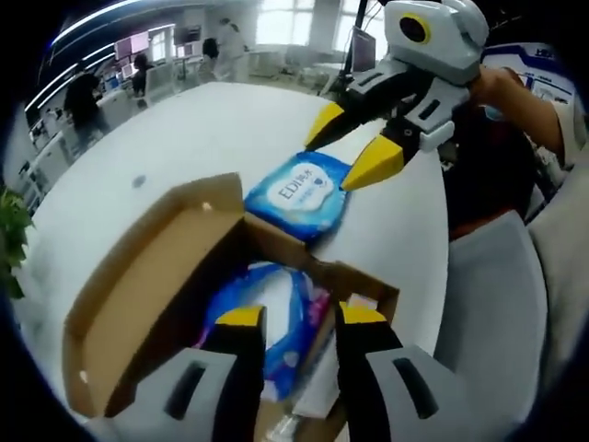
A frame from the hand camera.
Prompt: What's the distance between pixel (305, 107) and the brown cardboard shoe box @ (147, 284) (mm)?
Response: approximately 646 mm

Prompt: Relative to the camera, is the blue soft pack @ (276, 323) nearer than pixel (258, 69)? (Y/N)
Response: Y

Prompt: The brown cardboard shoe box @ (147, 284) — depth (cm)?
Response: approximately 14.0 cm

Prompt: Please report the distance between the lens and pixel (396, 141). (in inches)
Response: approximately 4.3 in

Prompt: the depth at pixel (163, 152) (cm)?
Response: approximately 36.4 cm

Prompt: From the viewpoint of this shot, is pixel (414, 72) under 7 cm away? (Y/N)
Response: N

